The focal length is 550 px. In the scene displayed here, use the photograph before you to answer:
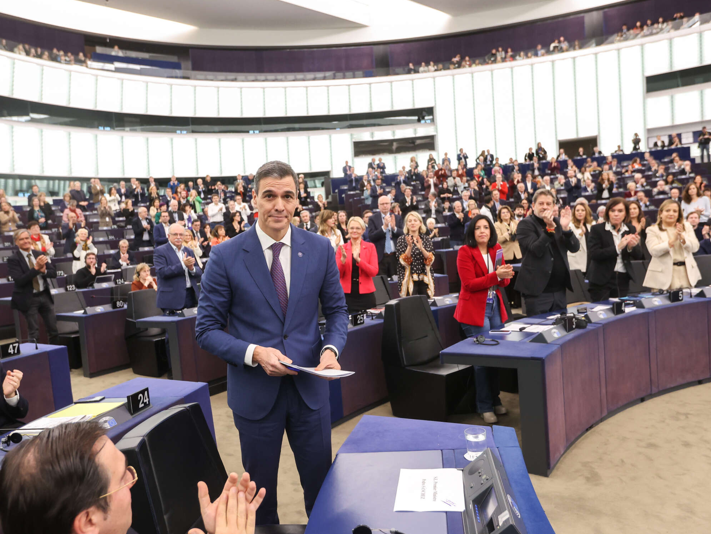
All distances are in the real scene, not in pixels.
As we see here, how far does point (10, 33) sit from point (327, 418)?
21233mm

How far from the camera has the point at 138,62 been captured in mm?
20354

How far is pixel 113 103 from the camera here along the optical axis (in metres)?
19.3

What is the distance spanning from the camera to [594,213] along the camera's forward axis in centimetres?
1147

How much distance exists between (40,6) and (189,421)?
70.8 feet

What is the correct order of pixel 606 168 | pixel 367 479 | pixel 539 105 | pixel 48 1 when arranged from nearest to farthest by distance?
pixel 367 479 < pixel 606 168 < pixel 48 1 < pixel 539 105

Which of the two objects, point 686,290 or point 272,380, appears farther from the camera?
point 686,290

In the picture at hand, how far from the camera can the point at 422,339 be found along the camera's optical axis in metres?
3.89

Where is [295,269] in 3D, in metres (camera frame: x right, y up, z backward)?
(-0.21, -0.01, -1.89)

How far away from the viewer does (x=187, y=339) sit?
4622 mm

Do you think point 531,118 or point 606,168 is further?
point 531,118

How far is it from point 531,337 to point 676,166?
11584 mm

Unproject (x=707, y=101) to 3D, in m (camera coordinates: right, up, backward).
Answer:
(12.02, 5.64, -19.74)

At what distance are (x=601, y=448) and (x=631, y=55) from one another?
68.7ft

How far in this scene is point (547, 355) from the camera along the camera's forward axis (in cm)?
289

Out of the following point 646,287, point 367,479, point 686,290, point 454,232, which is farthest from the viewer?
point 454,232

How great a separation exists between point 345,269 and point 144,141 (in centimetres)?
1789

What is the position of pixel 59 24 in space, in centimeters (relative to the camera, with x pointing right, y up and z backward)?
(-1025, 839, -1841)

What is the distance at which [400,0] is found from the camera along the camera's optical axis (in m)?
23.0

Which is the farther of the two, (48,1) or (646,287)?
(48,1)

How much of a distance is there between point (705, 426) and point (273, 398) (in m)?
3.05

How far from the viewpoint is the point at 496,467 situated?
141 cm

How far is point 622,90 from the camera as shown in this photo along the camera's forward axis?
2076 cm
